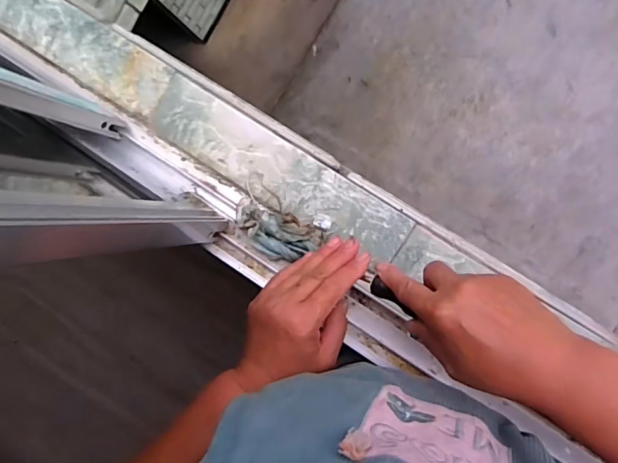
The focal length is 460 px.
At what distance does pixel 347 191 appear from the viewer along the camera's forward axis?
1.516ft

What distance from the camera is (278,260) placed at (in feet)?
1.527

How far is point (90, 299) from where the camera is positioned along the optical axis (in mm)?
1423

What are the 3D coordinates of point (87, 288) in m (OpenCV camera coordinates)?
(-0.674, 0.175, 1.413)

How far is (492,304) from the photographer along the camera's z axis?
316 millimetres

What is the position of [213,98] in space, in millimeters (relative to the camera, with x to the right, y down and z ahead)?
(-101, -141, 488)

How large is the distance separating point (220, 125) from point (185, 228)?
11.4cm

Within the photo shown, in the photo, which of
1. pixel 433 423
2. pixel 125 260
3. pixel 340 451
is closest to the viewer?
pixel 340 451

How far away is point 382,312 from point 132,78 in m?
0.366

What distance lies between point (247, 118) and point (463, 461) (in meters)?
0.363

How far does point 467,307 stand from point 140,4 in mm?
1835

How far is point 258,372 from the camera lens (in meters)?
0.394

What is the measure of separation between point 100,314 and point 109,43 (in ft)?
3.658

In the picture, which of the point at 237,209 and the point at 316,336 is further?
the point at 237,209

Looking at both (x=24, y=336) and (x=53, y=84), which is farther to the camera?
(x=24, y=336)

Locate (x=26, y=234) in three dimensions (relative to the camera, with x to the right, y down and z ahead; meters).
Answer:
(-0.240, 0.003, 0.396)

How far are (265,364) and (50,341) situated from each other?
4.577ft

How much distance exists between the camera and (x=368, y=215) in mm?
455

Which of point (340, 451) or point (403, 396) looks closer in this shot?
point (340, 451)

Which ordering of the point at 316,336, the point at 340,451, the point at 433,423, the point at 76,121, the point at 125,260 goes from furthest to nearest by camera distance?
1. the point at 125,260
2. the point at 76,121
3. the point at 316,336
4. the point at 433,423
5. the point at 340,451

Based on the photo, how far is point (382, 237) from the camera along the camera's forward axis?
0.456m

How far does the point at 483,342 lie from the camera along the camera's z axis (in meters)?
0.303

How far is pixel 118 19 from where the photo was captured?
168.8 centimetres
